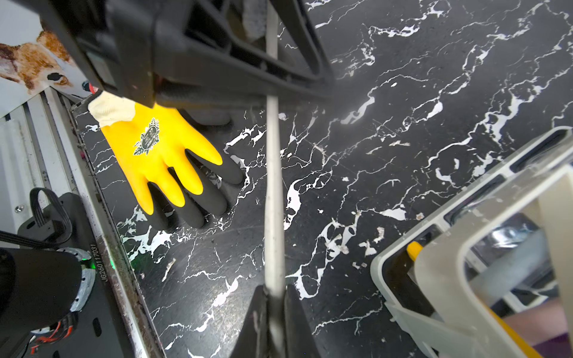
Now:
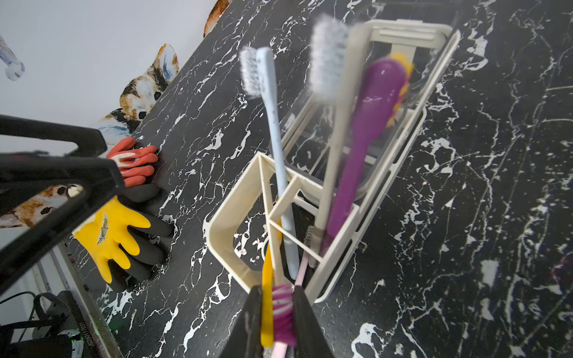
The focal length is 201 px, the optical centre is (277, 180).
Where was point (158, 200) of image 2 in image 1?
[225, 132]
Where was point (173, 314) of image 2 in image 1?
[230, 287]
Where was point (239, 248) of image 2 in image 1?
[338, 242]
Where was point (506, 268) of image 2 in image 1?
out of view
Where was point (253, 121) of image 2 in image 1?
[380, 88]
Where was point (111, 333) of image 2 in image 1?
[135, 274]
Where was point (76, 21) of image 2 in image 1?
out of view
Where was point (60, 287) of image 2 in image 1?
[63, 184]
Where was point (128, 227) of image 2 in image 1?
[186, 152]
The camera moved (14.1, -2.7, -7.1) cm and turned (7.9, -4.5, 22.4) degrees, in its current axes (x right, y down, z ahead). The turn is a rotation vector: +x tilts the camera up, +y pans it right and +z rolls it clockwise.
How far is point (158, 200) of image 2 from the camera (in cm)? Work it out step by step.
In image 1: (225, 132)
Lens distortion: small
Corrected for the turn = (225, 132) rotated by (-7.9, 4.5, -22.4) degrees = (233, 180)
Shift in x = 233 - 158 = 75 px
Pixels from centre = 233 - 277 = -44 px
Depth = (focal length * move right - pixels from centre * move ahead) / shift = (201 * 14.1 - (-44) * (-7.1)) / 75 = (2834.1 - 312.4) / 75 = 2521.7 / 75 = 33.6 cm
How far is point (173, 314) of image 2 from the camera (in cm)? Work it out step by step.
In image 1: (230, 287)
Lens distortion: small, but non-square pixels can throw off triangulation
Depth by eye ≈ 24.6 cm
